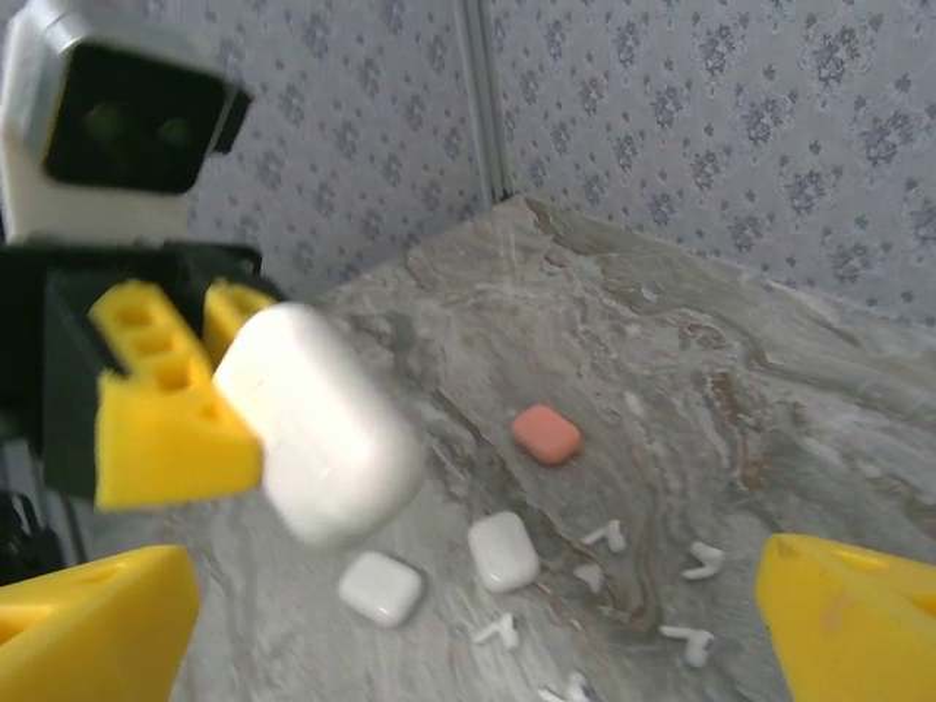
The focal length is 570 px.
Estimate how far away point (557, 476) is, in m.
0.483
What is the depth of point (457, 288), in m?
0.737
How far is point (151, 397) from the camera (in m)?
0.129
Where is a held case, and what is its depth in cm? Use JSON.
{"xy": [315, 424], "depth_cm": 12.6}
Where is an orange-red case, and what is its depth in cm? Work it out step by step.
Location: (546, 435)
Endpoints: (519, 412), (572, 456)
Span in the image = √((572 − 519)² + (456 − 412)²) = 69 px
Physical span ≈ 6.2 cm
Depth = focal length × physical span ÷ span in the image = 570 × 6.2 ÷ 69 = 51.2 cm
